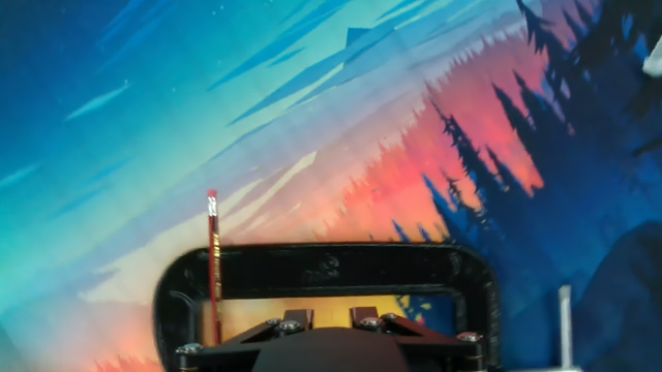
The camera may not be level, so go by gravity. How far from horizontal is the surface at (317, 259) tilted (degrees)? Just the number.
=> 5
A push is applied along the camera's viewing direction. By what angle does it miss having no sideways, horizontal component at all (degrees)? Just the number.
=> 3
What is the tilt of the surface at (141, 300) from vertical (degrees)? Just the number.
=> 90
